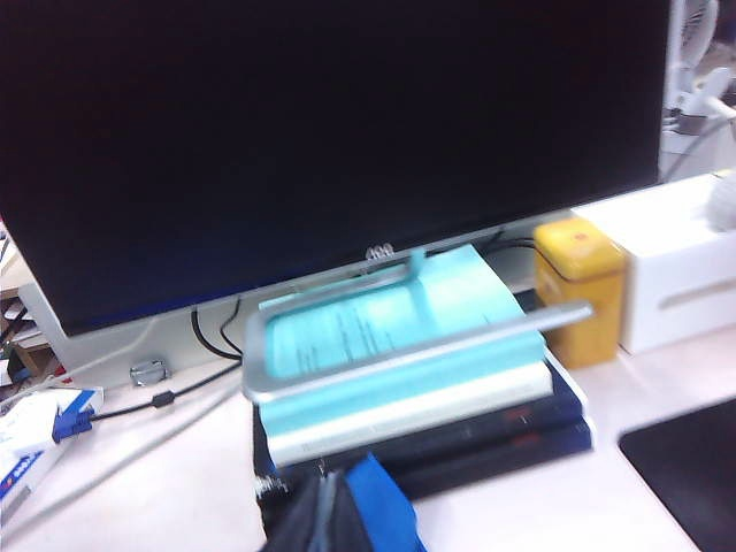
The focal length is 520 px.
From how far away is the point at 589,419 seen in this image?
0.47 m

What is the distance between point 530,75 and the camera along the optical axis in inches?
16.32

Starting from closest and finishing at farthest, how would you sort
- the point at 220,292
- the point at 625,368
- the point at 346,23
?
the point at 346,23, the point at 220,292, the point at 625,368

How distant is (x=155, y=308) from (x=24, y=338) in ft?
1.15

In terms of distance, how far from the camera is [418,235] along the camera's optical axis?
18.30 inches

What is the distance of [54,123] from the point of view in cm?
35.7

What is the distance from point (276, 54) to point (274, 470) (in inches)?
13.02

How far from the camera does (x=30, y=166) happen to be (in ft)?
1.20

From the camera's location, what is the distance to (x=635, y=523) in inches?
16.06

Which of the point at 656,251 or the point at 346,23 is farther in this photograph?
the point at 656,251

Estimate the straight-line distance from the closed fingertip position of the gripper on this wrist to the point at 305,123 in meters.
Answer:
0.34

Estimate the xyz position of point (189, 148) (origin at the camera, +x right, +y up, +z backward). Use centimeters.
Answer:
(-13.6, 9.2, -38.4)

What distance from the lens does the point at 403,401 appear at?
459mm

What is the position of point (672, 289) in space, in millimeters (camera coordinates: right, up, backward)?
(300, -15, -530)

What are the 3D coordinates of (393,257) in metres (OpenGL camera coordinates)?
(0.017, 0.016, -0.471)

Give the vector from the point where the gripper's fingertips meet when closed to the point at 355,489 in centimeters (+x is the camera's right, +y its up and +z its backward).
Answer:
(-0.6, -13.8, -33.2)

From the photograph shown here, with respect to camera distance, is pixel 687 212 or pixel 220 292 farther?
pixel 687 212

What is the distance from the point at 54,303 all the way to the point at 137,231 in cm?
9.2

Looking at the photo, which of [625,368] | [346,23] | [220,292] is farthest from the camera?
[625,368]

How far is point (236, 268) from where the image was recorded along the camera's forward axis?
17.29 inches

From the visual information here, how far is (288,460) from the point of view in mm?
450

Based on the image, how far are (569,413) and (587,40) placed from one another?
309 millimetres

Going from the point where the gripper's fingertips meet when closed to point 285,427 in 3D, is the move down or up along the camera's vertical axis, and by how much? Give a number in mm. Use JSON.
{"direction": "down", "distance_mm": 94}

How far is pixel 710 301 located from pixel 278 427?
0.46 metres

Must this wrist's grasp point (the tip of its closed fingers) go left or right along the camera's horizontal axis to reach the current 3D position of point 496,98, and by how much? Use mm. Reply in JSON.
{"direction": "right", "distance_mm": 106}

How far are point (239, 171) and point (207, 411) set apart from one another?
0.32 meters

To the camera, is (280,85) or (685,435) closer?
(280,85)
